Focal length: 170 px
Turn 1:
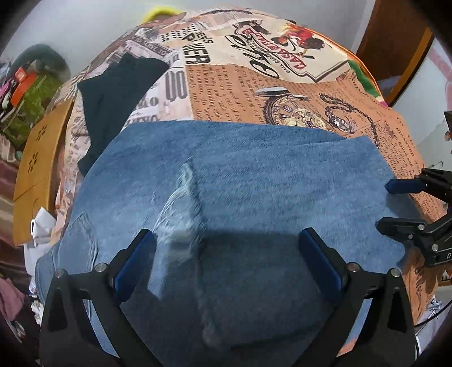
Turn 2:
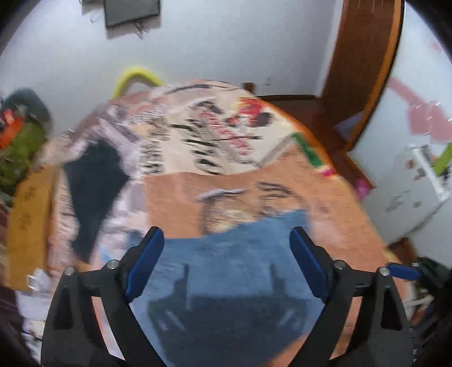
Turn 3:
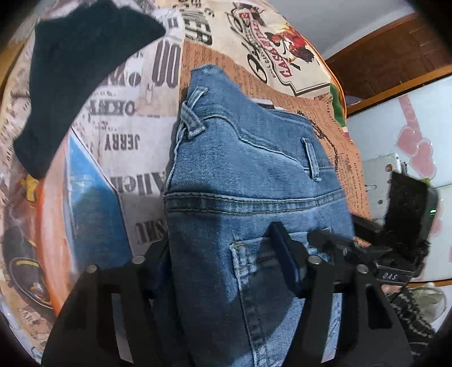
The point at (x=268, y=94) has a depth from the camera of 272 mm.
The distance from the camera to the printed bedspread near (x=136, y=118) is 128 mm.
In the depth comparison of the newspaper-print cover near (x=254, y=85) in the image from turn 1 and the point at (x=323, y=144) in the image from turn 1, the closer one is the point at (x=323, y=144) in the image from turn 1.
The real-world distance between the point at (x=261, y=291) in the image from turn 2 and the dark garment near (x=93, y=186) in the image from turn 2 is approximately 464 mm.
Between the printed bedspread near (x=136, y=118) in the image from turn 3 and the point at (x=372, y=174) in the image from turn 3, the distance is 1194 mm.
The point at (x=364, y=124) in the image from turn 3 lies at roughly 982 mm from the camera.
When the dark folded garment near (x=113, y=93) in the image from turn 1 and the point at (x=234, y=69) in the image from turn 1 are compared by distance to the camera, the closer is the point at (x=234, y=69) in the image from turn 1.
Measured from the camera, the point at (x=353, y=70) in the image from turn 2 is 1203 mm away.
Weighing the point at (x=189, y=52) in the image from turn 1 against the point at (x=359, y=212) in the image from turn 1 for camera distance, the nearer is the point at (x=359, y=212) in the image from turn 1.
